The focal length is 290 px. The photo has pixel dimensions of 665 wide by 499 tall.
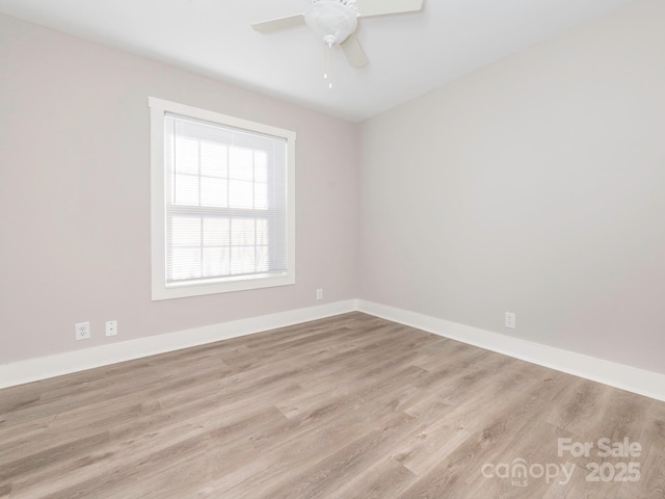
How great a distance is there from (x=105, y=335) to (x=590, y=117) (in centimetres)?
411

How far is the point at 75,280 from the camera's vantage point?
2.30 m

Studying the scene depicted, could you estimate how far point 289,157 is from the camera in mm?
3449

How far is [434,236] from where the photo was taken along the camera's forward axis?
3217 millimetres

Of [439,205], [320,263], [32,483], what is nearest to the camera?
[32,483]

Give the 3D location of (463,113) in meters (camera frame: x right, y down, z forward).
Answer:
(1.30, -1.34, 2.91)

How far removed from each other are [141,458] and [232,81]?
10.2ft

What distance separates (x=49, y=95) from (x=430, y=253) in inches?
141

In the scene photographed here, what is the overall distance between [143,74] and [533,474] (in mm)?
3779

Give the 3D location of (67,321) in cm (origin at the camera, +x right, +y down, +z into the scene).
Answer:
(-205, 56, 228)

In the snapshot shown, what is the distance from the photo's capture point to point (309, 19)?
180 centimetres

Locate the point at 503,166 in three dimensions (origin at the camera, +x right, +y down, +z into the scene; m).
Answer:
(1.52, -0.74, 2.63)

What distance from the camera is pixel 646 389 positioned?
1.93 meters

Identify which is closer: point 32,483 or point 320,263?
point 32,483

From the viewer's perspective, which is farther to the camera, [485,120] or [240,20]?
[485,120]

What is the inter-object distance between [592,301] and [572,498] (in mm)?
1509

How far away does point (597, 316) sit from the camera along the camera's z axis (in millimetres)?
2156

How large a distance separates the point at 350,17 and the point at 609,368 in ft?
9.64

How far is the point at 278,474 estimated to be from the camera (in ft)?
4.30

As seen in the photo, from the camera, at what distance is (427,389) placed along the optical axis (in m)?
2.03

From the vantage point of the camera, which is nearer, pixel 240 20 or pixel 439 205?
pixel 240 20

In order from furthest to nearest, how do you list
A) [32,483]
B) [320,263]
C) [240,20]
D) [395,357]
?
[320,263] → [395,357] → [240,20] → [32,483]

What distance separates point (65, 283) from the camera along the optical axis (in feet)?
7.43
